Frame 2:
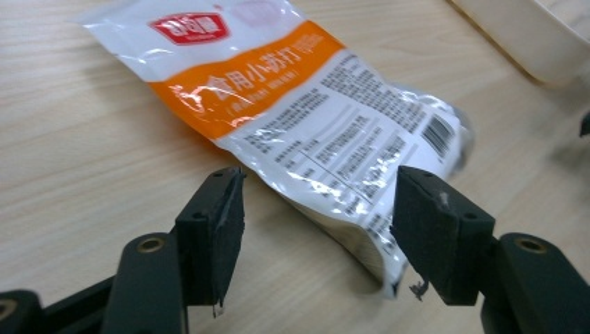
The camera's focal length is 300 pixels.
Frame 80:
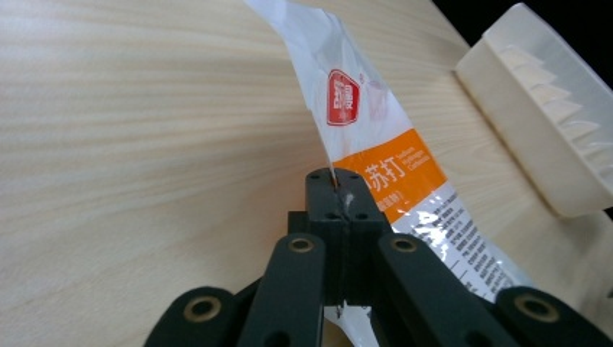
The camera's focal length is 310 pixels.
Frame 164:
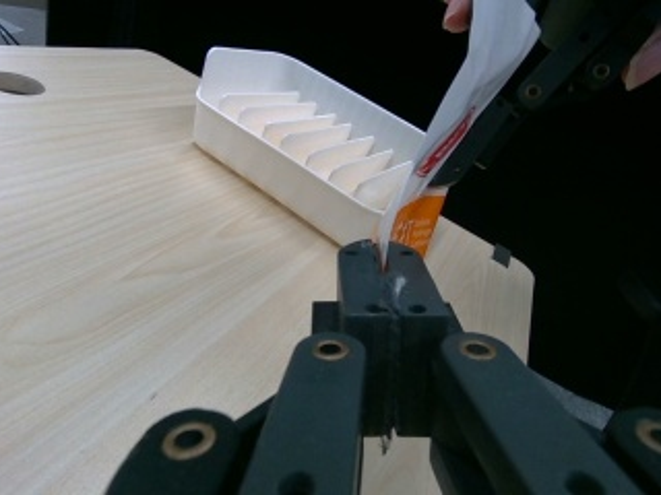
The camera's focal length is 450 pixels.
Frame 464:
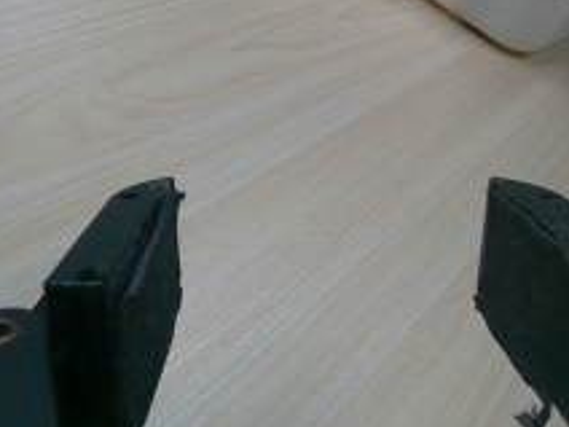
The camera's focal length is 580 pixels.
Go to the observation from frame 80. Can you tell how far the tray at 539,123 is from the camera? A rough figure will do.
12 inches
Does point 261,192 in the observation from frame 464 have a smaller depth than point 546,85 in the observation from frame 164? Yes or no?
no
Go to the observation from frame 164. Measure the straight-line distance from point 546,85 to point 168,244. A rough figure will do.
10 inches
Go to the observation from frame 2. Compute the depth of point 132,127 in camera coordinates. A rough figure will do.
6 inches
